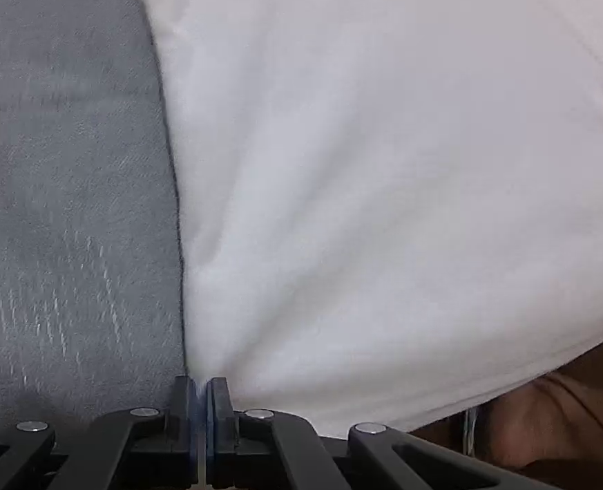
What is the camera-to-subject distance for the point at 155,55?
0.20m

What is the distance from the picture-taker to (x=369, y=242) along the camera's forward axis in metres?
0.21

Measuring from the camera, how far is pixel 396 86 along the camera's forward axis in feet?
0.78

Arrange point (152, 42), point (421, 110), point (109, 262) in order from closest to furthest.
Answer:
point (109, 262), point (152, 42), point (421, 110)

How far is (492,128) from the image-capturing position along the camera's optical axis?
257mm

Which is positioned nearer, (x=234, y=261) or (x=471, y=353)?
(x=234, y=261)

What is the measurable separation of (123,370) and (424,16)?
233 millimetres

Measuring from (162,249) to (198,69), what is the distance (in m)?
0.08

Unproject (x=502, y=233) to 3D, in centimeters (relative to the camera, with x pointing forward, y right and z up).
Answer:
(24.2, 10.0, 0.6)

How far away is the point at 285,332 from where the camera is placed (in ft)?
0.61

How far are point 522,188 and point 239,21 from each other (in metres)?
0.16

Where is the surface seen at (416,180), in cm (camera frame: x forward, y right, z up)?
(22.7, 5.2, 2.8)

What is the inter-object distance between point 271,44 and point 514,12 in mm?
195

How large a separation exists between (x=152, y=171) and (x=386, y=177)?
0.10 metres

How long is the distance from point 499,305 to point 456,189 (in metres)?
0.06

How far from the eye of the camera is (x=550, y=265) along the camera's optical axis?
0.25 metres

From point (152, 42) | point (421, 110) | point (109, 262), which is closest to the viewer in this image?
point (109, 262)

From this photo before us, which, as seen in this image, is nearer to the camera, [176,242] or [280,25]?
[176,242]

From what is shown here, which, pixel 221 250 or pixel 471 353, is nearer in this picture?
pixel 221 250

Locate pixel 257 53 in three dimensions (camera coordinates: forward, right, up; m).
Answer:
(0.211, -0.016, 0.082)

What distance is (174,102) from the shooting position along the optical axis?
195 millimetres

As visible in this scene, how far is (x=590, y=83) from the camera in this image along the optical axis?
0.32m

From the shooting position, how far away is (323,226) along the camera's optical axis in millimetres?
202
